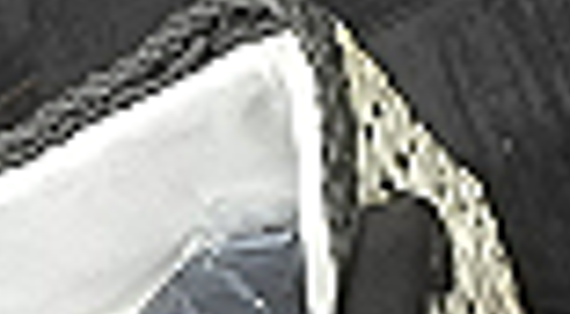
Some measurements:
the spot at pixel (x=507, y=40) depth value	0.768 metres
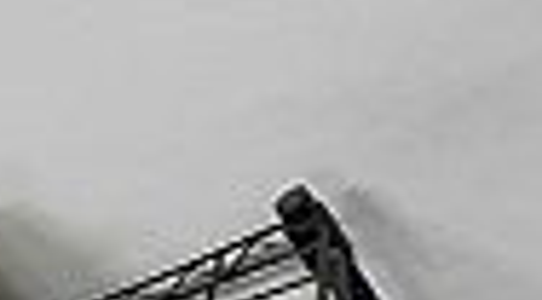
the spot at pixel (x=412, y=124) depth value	0.366 metres
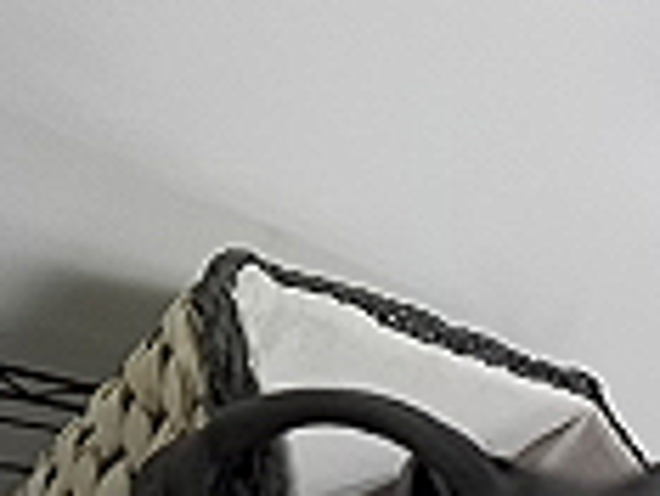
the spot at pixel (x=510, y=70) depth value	0.353 metres
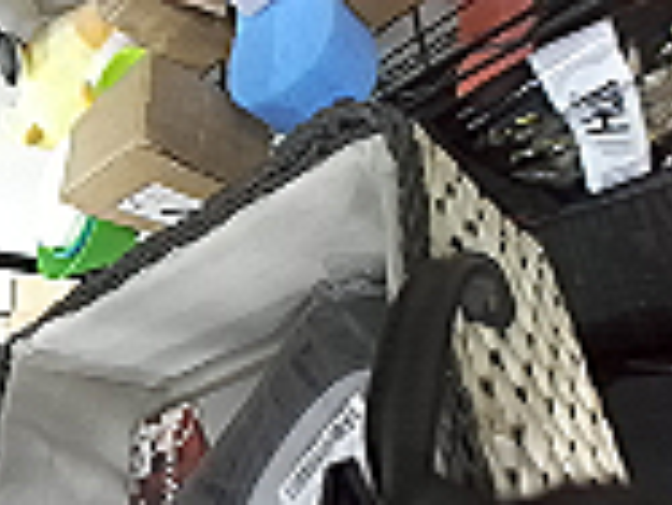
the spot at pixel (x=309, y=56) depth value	0.350 metres
